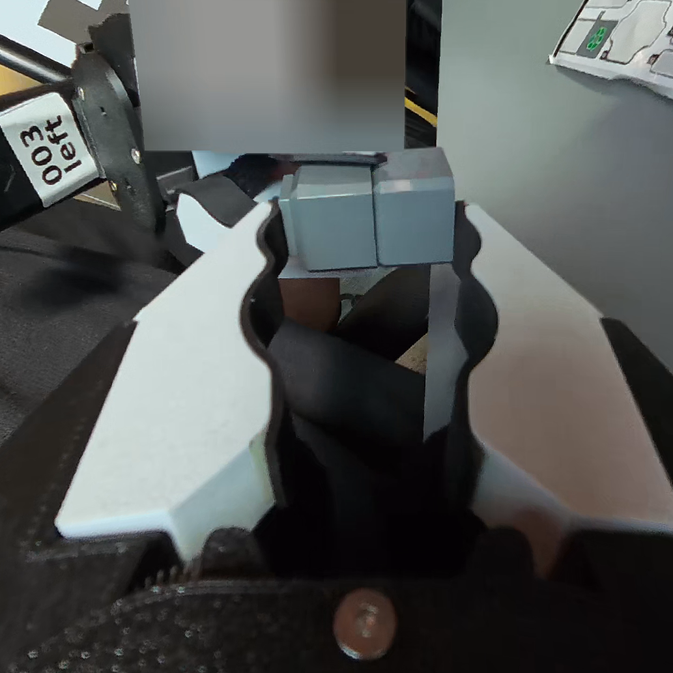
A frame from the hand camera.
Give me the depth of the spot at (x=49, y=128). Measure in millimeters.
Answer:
About 209 mm.
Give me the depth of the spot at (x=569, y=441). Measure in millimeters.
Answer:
About 72 mm.
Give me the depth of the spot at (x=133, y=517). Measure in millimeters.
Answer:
About 69 mm.
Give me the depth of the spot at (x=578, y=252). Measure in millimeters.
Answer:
About 178 mm.
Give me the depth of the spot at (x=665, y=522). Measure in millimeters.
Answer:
About 63 mm.
